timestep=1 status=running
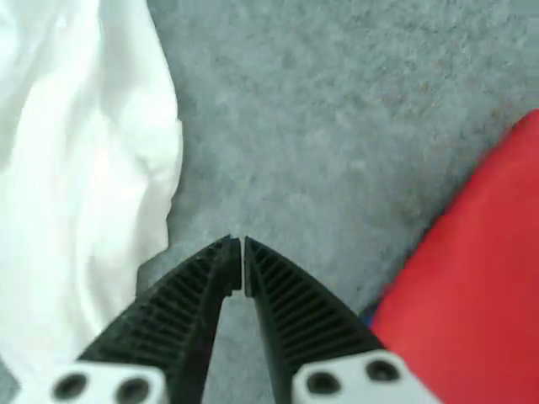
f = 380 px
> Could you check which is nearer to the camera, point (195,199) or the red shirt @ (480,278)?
Looks like the red shirt @ (480,278).
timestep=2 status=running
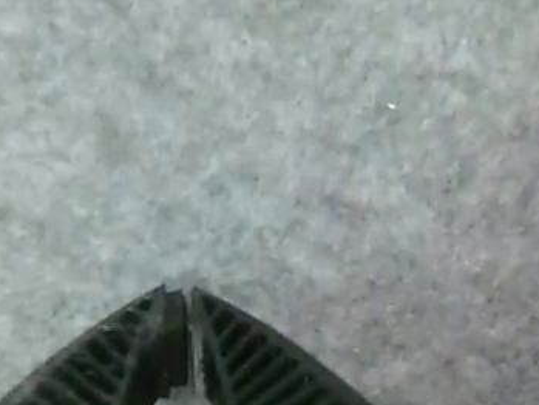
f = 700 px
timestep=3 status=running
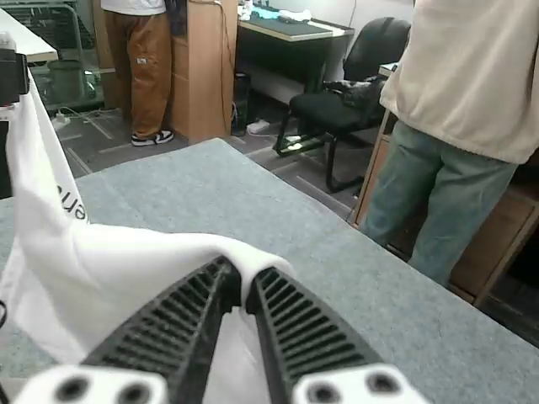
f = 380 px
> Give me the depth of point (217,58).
Close to 2.25 meters.
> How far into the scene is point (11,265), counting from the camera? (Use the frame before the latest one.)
0.12 meters or so.
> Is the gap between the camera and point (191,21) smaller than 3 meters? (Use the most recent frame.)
yes
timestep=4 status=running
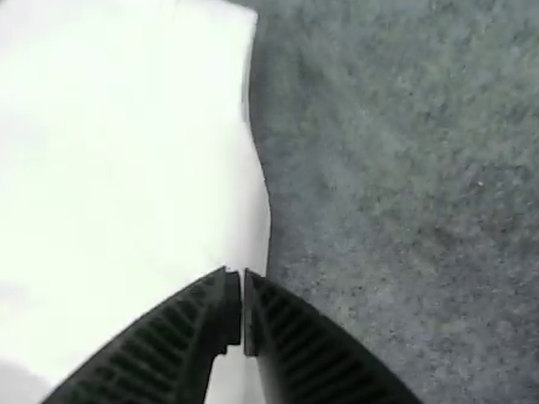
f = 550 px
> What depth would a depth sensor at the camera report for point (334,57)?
Approximately 0.16 meters.
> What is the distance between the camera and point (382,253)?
Approximately 0.17 meters.
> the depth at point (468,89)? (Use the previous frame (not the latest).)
0.87 meters.
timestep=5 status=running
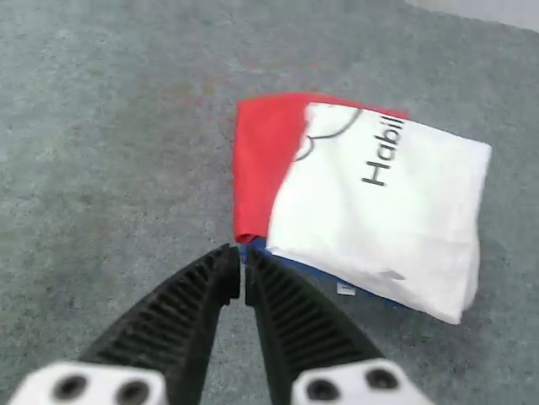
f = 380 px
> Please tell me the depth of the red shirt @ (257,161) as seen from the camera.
That's 0.32 meters.
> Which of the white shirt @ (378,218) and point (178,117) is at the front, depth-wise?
the white shirt @ (378,218)
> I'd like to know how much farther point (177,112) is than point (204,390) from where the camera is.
0.08 meters behind.
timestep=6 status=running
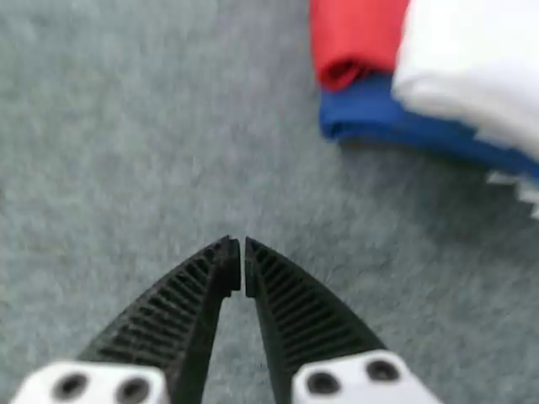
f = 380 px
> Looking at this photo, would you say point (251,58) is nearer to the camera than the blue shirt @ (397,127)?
no
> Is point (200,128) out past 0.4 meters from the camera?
no
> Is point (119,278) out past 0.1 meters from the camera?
yes
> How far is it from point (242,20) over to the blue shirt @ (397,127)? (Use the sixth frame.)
Straight line: 0.11 meters.
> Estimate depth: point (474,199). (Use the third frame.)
I'd say 1.01 meters.
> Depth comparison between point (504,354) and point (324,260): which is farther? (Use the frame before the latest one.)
My answer is point (504,354).
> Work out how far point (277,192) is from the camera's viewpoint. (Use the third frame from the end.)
Roughly 0.17 meters.
